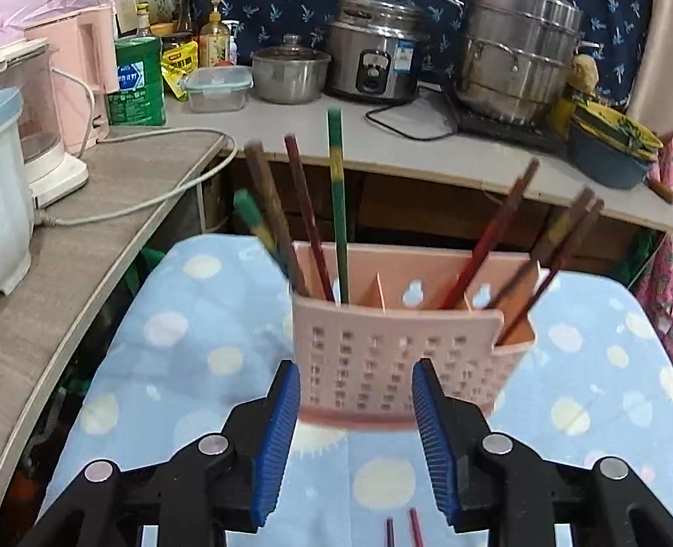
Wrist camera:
- measured depth of the blue dotted cloth located at (199, 363) (millimeters): 359
- spatial distance the pink perforated utensil holder located at (392, 357) to the rice cooker located at (376, 48) (millimeters): 763
- viewer distance to the wooden counter located at (51, 299) (millimeters): 316
- the pink perforated utensil holder located at (392, 357) camera range (millimeters): 263
- the rice cooker located at (376, 48) distance from viewpoint (millimeters): 780
- the spot at pixel (650, 172)–the steel steamer pot located at (521, 48) distance (millimeters): 580
- distance from camera to the steel steamer pot located at (521, 48) (millimeters): 659
